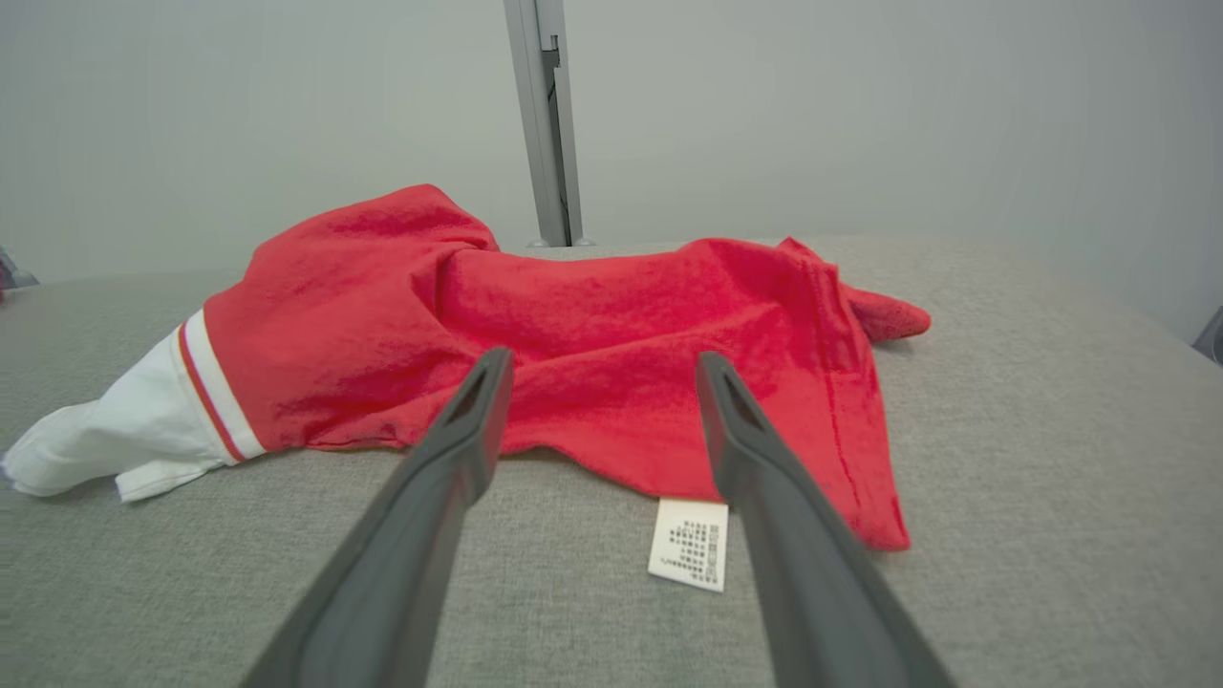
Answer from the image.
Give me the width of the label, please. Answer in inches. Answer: Approximately 1.0 inches.
